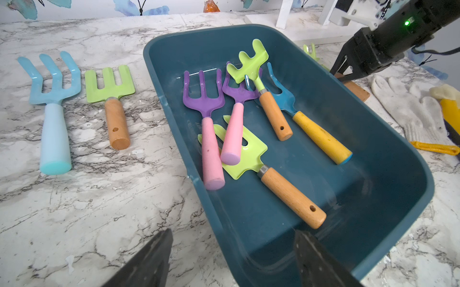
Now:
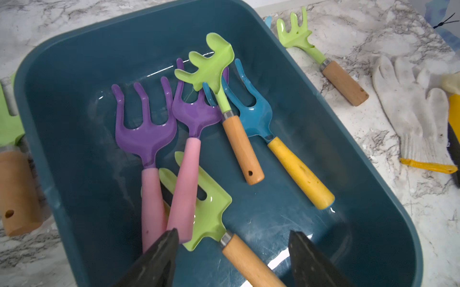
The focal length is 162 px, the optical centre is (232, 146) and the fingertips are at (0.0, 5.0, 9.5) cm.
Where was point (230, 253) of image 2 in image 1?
[270, 176]
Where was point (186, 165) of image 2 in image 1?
[234, 117]
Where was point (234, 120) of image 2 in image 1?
[269, 94]
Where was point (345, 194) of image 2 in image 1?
[361, 152]
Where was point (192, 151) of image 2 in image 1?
[238, 110]
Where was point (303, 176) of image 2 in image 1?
[324, 135]
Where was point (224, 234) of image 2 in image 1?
[262, 166]
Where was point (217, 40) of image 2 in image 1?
[259, 46]
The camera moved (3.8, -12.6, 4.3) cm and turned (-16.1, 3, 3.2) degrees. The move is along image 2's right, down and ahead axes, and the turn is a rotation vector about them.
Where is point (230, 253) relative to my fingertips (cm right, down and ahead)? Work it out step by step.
In image 1: (270, 176)
Lens distortion: small
Without the rotation = (270, 176) rotated by (16.1, -3, -3.2) degrees = (261, 128)
Disparity in y = 128 - 253 = -125 px
Pixels from centre = 128 - 146 = -18 px
Depth = (focal length * move down - pixels from centre * move ahead) / disparity = (162 * (-12.6) - (-18) * 4.3) / (-125) = (-2041.2 - (-77.4)) / (-125) = -1963.8 / (-125) = 15.7 cm
Right of the camera: about -0.1 cm
Down from the camera: about 9.8 cm
Offset = (right, down, depth) - fingertips = (-0.1, 9.8, 15.7) - (0.0, 5.0, 9.5) = (-0.1, 4.8, 6.2) cm
If I closed now, would that point be between the fingertips? no
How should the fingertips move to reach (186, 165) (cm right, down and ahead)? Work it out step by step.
In image 1: (234, 117)
Lens distortion: small
Without the rotation = (234, 117) rotated by (16.1, -3, -3.2) degrees = (222, 66)
Disparity in y = 66 - 165 = -99 px
Pixels from centre = 66 - 146 = -80 px
Depth = (focal length * move down - pixels from centre * move ahead) / disparity = (162 * (-12.6) - (-80) * 4.3) / (-99) = (-2041.2 - (-344)) / (-99) = -1697.2 / (-99) = 17.1 cm
Right of the camera = (x - centre x) * depth / focal length = (186 - 232) * 17.1 / 162 = -4.9 cm
Down from the camera = (y - centre y) * depth / focal length = (165 - 146) * 17.1 / 162 = 2.0 cm
Offset = (right, down, depth) - fingertips = (-4.9, 2.0, 17.1) - (0.0, 5.0, 9.5) = (-4.9, -3.0, 7.6) cm
If I closed now, would that point be between the fingertips? no
